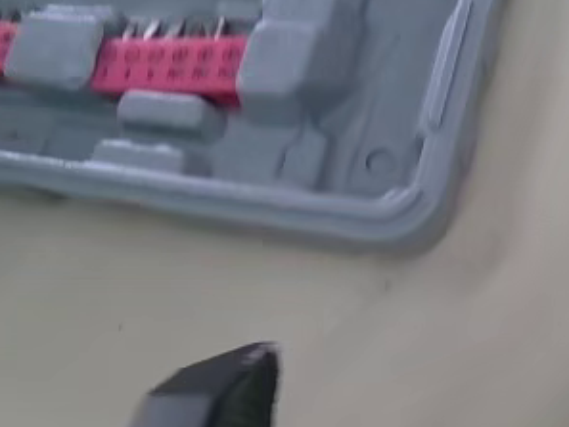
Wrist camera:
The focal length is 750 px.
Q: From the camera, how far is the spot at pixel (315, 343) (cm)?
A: ~19.0 cm
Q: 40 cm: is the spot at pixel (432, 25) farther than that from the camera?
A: no
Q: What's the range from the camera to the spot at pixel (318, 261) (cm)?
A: ~19.9 cm
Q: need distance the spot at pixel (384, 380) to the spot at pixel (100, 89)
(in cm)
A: ~12.0 cm
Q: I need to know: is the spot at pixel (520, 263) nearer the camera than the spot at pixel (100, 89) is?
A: yes
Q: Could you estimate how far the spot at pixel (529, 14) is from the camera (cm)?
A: ~20.4 cm
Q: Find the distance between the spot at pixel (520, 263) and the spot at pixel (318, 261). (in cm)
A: ~5.2 cm
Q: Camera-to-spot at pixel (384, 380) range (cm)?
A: ~17.9 cm
